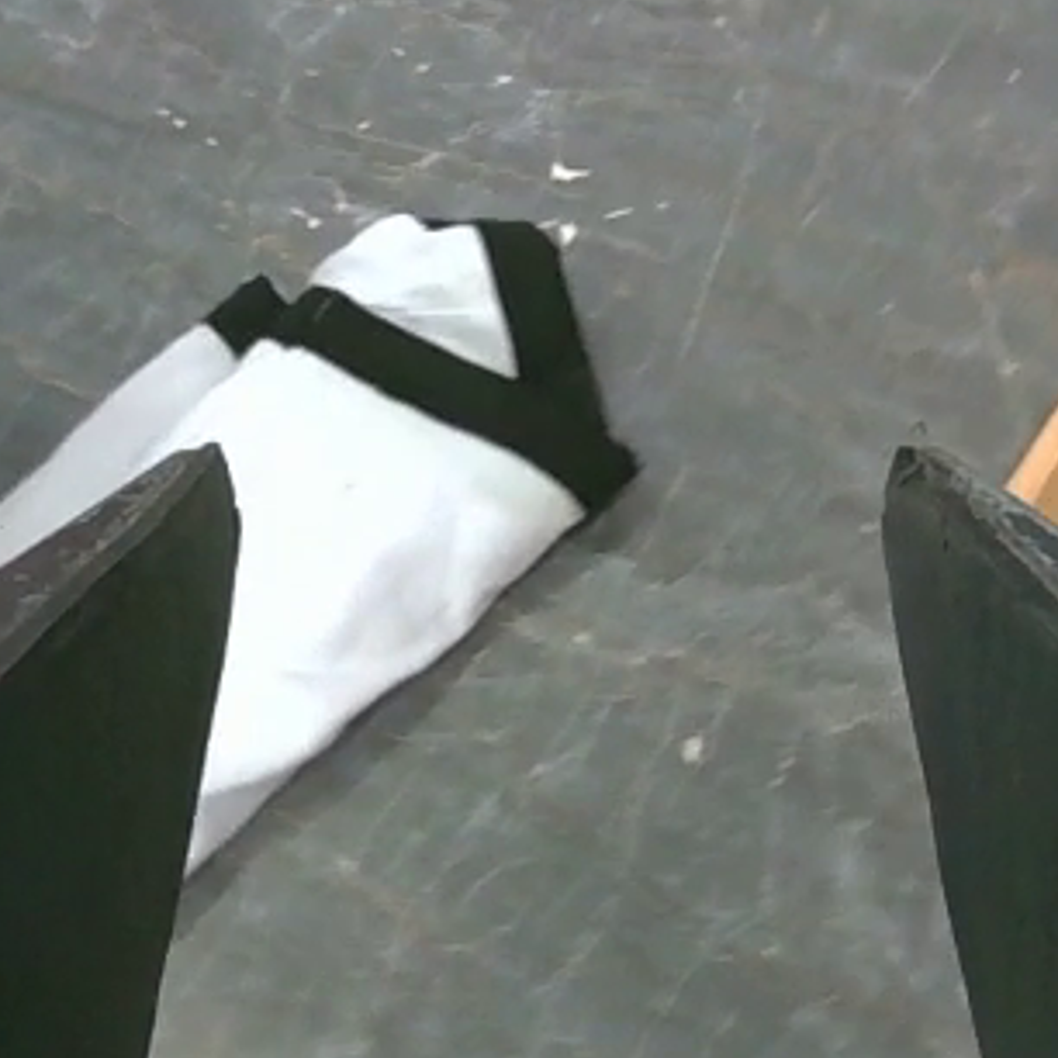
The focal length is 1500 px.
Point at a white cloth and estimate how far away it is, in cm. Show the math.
Location: (402, 423)
Opposite edges: (201, 403), (426, 665)
Span in the image = sqrt((426 - 201)^2 + (665 - 403)^2) = 345 px
Actual span ≈ 8.0 cm
Depth = focal length * actual span / span in the image = 1500 * 8.0 / 345 = 34.8 cm
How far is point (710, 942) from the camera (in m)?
0.299
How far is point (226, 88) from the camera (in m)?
0.463
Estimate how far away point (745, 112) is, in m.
0.467
